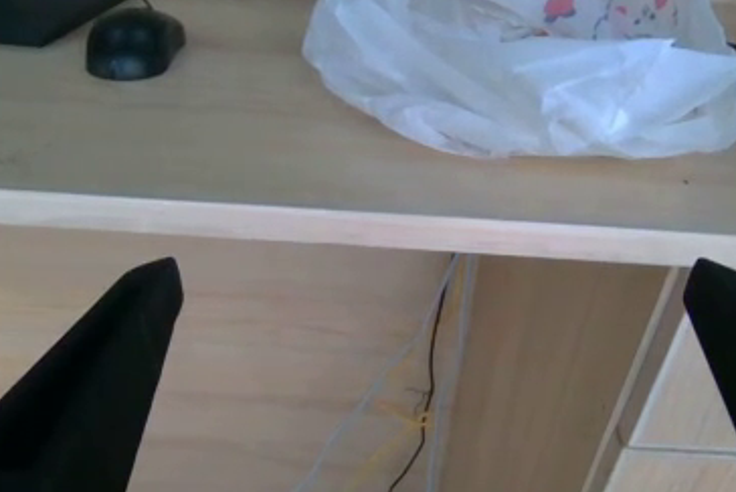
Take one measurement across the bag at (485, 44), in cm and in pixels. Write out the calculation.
Real size ≈ 23.9 cm
Edge pixels: (304, 44), (726, 44)
Apparent size = 726 - 304 = 422 px
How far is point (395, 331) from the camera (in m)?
0.872
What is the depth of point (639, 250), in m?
0.296
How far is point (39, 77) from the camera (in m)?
0.384
